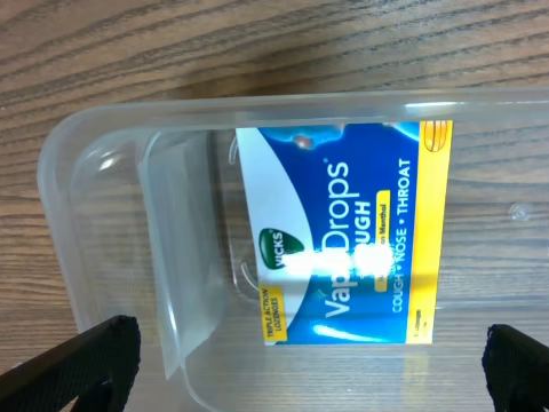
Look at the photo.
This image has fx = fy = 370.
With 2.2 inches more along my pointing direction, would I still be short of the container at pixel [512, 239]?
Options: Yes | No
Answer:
Yes
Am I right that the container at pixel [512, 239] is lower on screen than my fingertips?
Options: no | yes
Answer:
no
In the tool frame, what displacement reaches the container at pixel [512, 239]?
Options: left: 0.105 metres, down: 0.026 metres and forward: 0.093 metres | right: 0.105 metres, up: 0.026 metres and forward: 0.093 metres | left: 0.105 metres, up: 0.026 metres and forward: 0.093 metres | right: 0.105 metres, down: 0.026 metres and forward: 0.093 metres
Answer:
right: 0.105 metres, down: 0.026 metres and forward: 0.093 metres
